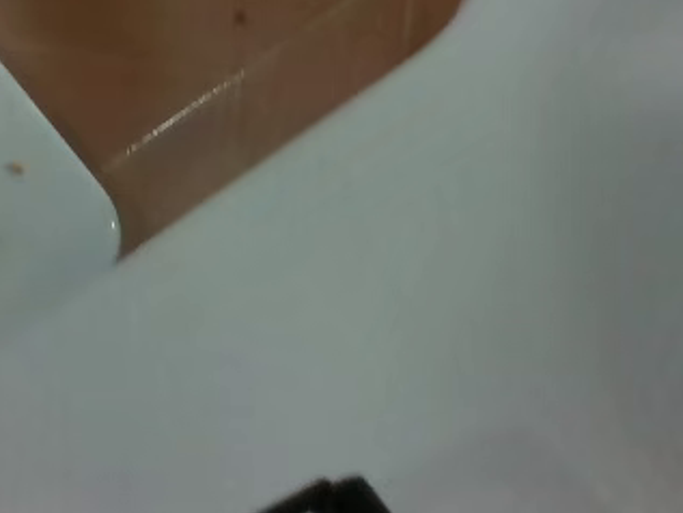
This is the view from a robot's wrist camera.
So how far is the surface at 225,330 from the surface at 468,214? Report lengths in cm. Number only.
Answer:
5.0
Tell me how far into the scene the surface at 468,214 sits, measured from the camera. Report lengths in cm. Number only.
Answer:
24.1
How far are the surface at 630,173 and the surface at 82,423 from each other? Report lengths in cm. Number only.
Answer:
11.2
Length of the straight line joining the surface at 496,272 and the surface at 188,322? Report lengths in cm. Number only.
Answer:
5.7
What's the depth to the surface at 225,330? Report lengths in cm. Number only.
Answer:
22.5
